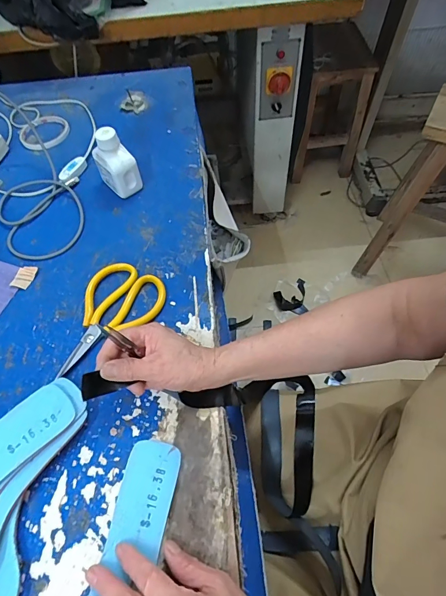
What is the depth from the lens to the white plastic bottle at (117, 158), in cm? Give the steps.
Opposite edges: (96, 131), (134, 194)
Actual span parallel to the image plane: about 11.2 cm
Span in the image = sqrt((134 - 96)^2 + (194 - 131)^2) = 74 px
Focal length: about 360 px
Distance from the camera = focal length * actual span / span in the image = 360 * 11.2 / 74 = 54.5 cm
